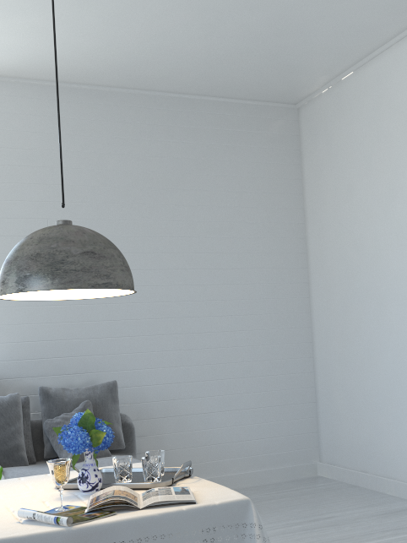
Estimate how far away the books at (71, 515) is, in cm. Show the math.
Edges: (16, 513), (114, 513)
Actual size ≈ 36.6 cm
Size in the image = 114 − 16 = 98 px
Focal length ≈ 750 px
Depth = focal length × actual size ÷ size in the image = 750 × 36.6 ÷ 98 = 280.1 cm
